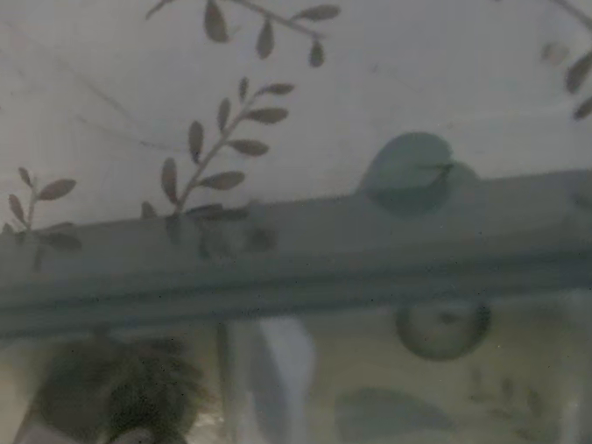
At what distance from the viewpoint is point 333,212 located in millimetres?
116

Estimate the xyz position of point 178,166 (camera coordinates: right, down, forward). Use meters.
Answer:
(-0.022, -0.010, 0.112)

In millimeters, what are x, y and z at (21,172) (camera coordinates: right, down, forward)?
(-51, -9, 105)

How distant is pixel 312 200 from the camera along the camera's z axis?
11.9 cm

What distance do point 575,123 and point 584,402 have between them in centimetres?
4.9

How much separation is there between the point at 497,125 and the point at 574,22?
1.8cm

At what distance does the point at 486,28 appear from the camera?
119mm

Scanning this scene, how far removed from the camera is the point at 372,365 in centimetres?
12.9

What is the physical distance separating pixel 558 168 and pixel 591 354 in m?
0.033

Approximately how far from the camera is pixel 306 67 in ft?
0.371

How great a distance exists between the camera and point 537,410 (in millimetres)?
138

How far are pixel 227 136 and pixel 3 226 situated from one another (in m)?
0.046

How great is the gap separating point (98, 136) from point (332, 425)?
7.2 cm

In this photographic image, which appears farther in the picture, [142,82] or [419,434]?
[419,434]

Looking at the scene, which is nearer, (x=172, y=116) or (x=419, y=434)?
(x=172, y=116)

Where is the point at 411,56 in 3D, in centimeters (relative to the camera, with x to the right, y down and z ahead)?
(1.7, -2.6, 11.7)

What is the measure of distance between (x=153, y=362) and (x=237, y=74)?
2.16 inches

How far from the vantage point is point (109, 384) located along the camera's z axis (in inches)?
4.61

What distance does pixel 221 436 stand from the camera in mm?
126

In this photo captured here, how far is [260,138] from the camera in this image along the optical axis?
114mm
